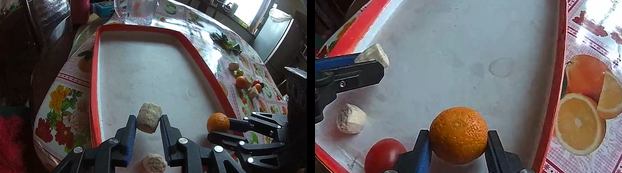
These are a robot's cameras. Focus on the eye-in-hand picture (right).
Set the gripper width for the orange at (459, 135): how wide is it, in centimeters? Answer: about 3.2 centimeters
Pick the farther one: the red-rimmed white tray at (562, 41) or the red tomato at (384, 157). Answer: the red-rimmed white tray
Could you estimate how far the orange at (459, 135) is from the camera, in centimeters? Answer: about 10.4 centimeters
